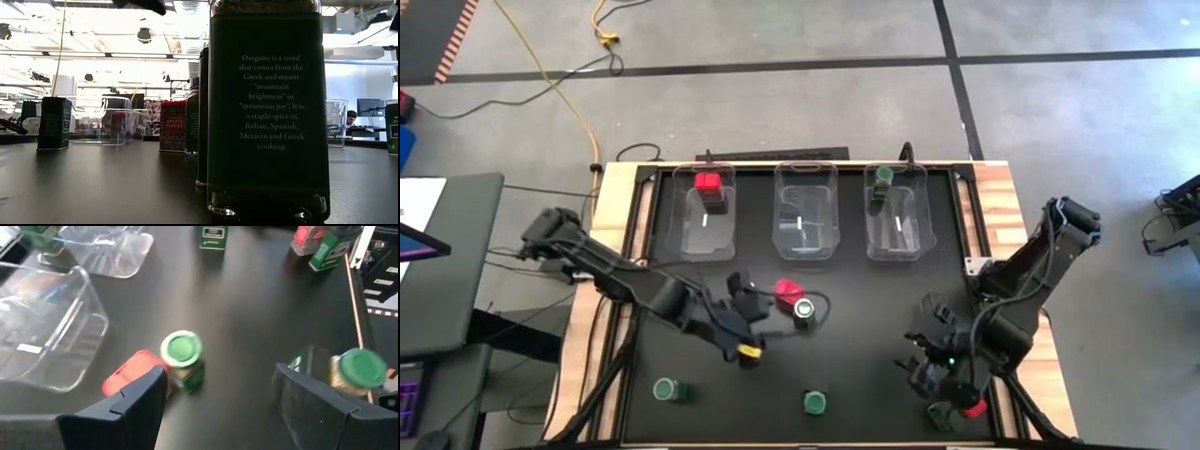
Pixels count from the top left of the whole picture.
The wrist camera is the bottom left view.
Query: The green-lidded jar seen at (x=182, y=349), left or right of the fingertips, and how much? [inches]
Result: left: 1.2 in
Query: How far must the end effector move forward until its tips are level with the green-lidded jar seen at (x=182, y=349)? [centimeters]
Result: 10.3 cm
